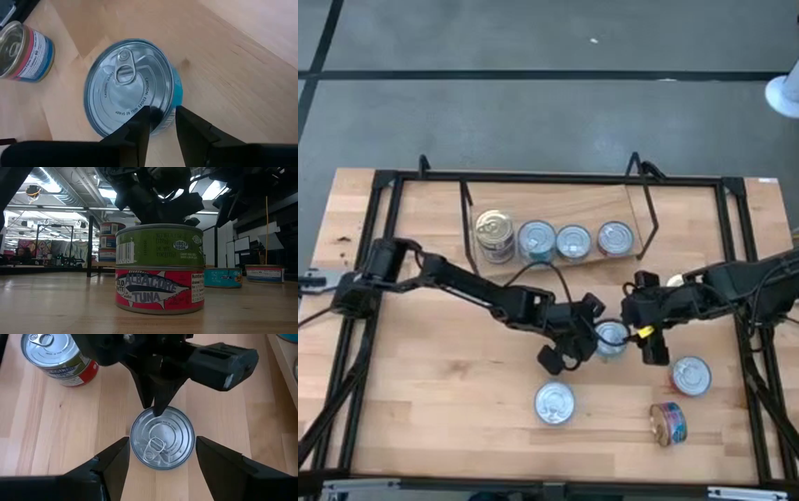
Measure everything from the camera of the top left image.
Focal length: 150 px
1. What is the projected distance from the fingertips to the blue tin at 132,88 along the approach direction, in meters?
0.012 meters
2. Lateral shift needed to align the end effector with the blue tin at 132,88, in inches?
0.9 inches to the left
